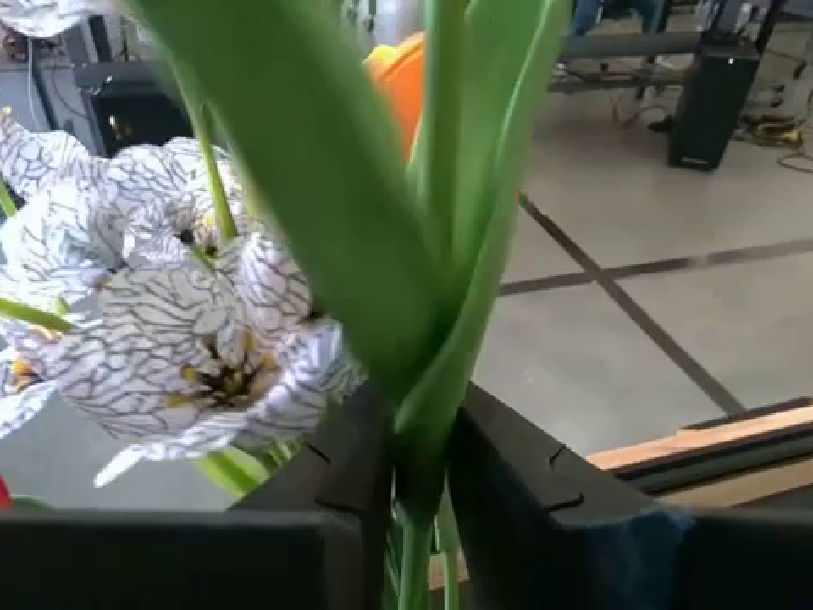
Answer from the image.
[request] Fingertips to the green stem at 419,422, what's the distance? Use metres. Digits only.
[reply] 0.022
